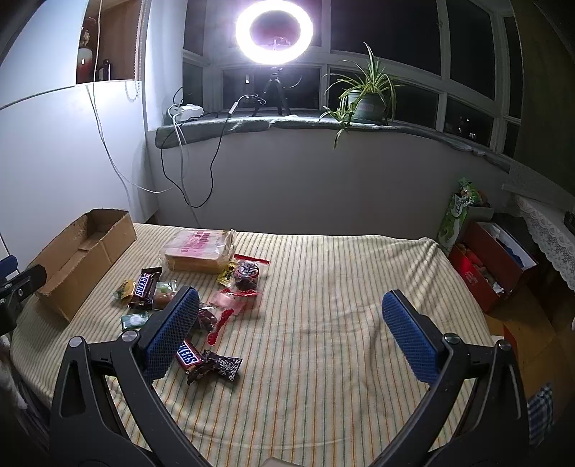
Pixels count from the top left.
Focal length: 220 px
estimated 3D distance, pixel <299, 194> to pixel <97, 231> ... 62 cm
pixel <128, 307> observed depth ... 25 cm
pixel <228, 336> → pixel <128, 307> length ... 16 cm
